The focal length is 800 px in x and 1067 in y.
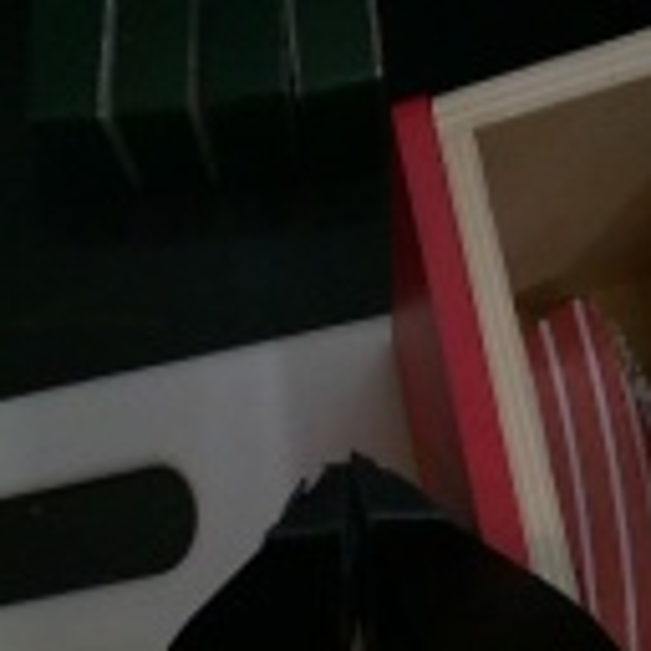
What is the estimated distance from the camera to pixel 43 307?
0.701 feet

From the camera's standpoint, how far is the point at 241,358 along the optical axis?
206 millimetres

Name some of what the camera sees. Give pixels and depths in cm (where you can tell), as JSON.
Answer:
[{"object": "drawer", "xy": [628, 317]}, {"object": "dark striped block", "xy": [195, 38], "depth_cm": 19.2}]

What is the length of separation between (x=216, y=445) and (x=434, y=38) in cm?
10.2

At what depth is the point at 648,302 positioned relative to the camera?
0.19 metres

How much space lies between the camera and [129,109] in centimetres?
18.9

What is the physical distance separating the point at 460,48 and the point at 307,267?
0.06m

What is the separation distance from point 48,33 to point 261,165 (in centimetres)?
5.7

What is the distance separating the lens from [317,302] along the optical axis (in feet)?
0.68

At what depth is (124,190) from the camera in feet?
0.71

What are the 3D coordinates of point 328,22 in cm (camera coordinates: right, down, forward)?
(0.1, -5.2, 18.9)

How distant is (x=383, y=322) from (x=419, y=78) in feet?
0.17

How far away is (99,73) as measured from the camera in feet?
0.63

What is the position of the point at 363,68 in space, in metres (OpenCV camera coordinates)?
(0.009, -0.044, 0.185)

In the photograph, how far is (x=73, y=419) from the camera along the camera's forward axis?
20.5 centimetres
